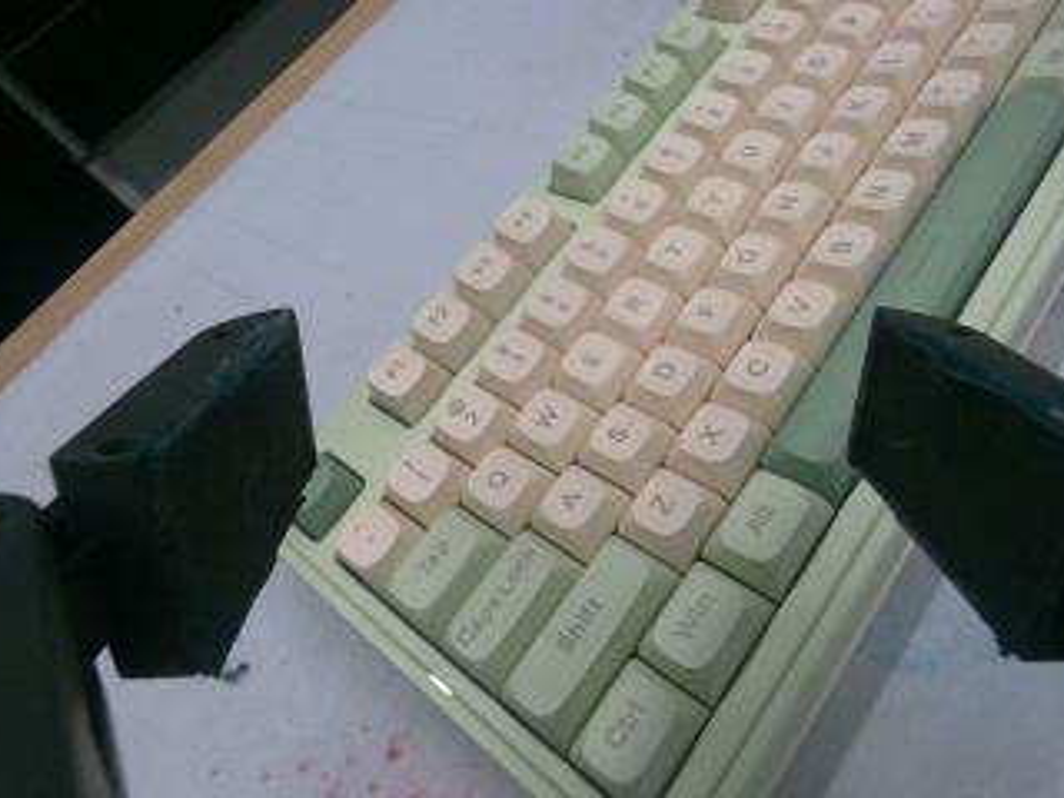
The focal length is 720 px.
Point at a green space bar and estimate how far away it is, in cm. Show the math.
Location: (935, 270)
Opposite edges: (889, 268), (956, 312)
Span in the image = sqrt((956 - 889)^2 + (312 - 268)^2) = 80 px
Real span ≈ 1.7 cm
Distance = focal length * real span / span in the image = 720 * 1.7 / 80 = 15.3 cm
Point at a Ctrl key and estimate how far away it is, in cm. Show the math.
Location: (646, 723)
Opposite edges: (596, 709), (677, 761)
Span in the image = sqrt((677 - 596)^2 + (761 - 709)^2) = 96 px
Real span ≈ 1.7 cm
Distance = focal length * real span / span in the image = 720 * 1.7 / 96 = 12.8 cm
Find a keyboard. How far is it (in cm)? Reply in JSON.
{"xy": [596, 533], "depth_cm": 15.6}
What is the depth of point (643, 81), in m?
0.222
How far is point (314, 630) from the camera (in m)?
0.206
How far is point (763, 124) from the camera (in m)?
0.202
